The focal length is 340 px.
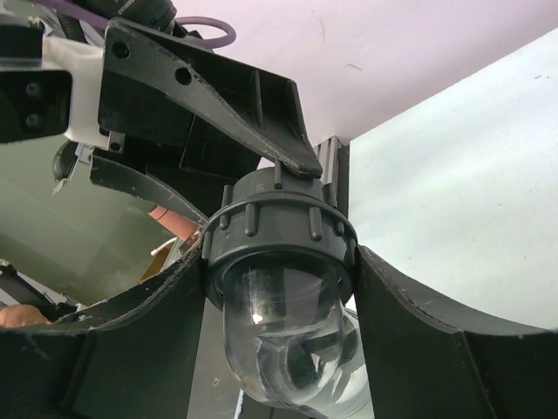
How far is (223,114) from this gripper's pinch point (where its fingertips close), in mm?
71

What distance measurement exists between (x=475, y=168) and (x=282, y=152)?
418 millimetres

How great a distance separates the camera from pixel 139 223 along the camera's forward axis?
1.724 meters

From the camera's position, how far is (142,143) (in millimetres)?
205

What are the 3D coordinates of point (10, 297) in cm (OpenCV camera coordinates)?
(-79.7, 25.1, 98.7)

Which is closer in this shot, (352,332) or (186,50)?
(352,332)

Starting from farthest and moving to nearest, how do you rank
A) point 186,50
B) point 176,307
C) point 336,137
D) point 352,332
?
point 336,137, point 186,50, point 352,332, point 176,307

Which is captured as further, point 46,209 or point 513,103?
point 46,209

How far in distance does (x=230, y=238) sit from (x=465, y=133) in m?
0.527

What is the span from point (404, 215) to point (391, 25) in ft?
1.217

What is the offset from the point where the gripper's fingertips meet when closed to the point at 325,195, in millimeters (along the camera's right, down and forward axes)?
(20, -24, 4)

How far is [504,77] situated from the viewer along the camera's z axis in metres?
0.556

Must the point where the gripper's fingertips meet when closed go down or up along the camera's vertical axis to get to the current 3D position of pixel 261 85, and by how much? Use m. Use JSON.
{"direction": "up", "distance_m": 0.089}

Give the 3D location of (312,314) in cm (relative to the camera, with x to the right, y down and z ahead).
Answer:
(1.1, 3.8, 12.5)

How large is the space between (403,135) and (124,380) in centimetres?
64.9

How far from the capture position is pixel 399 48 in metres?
0.653

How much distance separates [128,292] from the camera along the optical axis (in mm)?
92

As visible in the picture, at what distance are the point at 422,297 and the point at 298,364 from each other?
5.8 cm

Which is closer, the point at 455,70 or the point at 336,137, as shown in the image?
the point at 455,70

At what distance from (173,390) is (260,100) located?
14.0cm

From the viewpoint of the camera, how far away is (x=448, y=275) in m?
0.398

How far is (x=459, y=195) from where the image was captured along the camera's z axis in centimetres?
46.3

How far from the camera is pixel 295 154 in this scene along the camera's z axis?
161mm

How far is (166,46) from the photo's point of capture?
0.561ft

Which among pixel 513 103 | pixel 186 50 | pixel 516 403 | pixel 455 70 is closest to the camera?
pixel 516 403

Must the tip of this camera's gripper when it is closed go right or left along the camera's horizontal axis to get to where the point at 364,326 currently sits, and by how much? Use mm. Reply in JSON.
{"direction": "right", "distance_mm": 31}

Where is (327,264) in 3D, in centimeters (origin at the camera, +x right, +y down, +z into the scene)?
(1.7, 2.0, 12.9)
